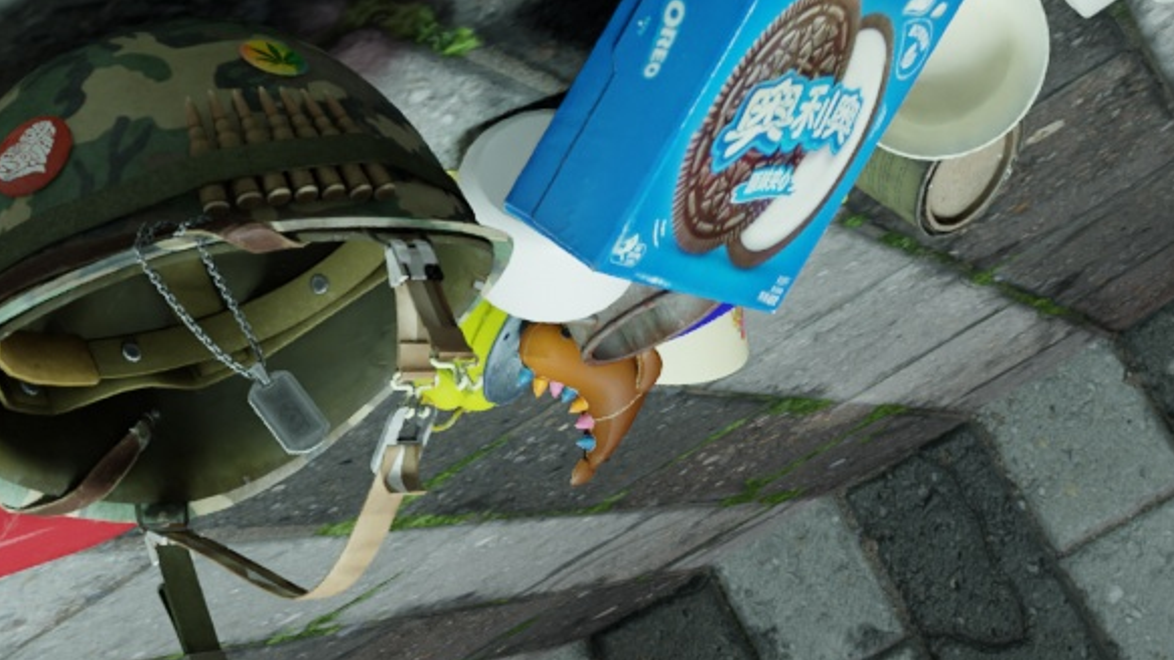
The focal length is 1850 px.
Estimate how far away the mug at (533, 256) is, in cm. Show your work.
Edge pixels: (485, 128), (573, 322)
Real size ≈ 10.6 cm
Size in pixels = √((573 − 485)² + (322 − 128)²) = 213 px
Depth = focal length × real size / size in pixels = 1850 × 10.6 / 213 = 92.1 cm
